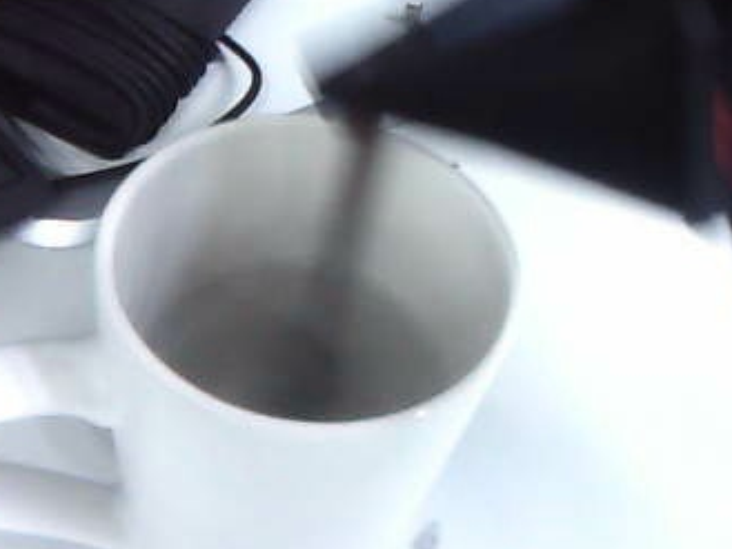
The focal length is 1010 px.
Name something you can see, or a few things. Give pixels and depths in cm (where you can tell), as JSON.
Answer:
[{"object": "spoon", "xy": [343, 227], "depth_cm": 24.2}, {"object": "coiled black cable", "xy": [70, 43]}]

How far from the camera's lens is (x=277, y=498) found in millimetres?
199

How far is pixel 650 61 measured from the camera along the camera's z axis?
6.78 inches

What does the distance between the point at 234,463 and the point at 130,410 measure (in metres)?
0.025

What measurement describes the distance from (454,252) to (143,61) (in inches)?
7.26

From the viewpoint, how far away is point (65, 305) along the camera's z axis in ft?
1.091

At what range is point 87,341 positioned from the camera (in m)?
0.216

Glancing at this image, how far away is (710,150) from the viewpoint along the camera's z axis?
6.91 inches

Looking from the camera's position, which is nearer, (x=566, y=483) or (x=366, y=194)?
(x=366, y=194)

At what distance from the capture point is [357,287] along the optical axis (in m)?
0.252

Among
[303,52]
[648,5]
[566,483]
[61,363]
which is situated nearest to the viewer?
[648,5]

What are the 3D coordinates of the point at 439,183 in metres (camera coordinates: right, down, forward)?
(0.016, -0.020, 0.226)

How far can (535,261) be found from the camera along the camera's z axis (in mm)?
379

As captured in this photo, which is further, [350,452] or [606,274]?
[606,274]

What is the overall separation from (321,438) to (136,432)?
43 millimetres

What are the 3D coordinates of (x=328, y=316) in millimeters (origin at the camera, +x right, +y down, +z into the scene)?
(-9, 11, 260)

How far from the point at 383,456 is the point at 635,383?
0.184 metres

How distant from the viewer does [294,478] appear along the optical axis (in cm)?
19.3
